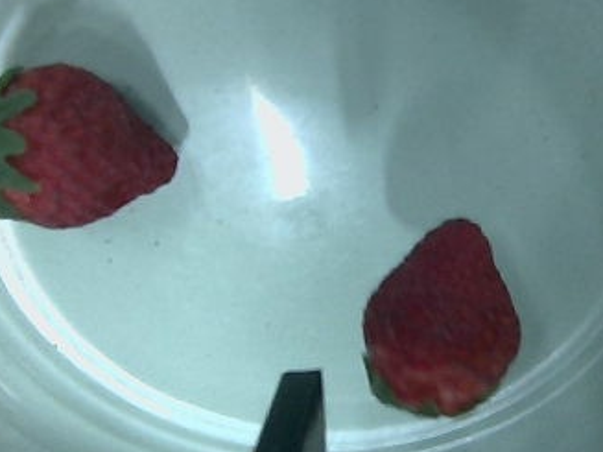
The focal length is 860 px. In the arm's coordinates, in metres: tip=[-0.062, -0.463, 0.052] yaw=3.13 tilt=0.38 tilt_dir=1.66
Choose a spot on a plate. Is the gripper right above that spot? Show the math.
Plate: pixel (393, 4)
Spot straight below the gripper: (473, 312)
Offset right in the picture ≈ -0.014 m
Offset up in the picture ≈ 0.063 m
Picture right, in the arm's axes = (cos(yaw), sin(yaw)) = (cos(3.13), sin(3.13)) = (-1.000, 0.012)
Picture up, in the arm's axes = (-sin(yaw), cos(yaw)) = (-0.012, -1.000)
Move = offset right * picture right + offset up * picture up = -0.014 * (-1.000, 0.012) + 0.063 * (-0.012, -1.000) = (0.013, -0.063) m
New position = tip + move = (-0.062, -0.463) + (0.013, -0.063) = (-0.049, -0.526) m
Distance to move = sqrt(0.013^2 + (-0.063)^2) = 0.064 m
Lined up (within 0.02 m)? 0.064 >= 0.02, so no
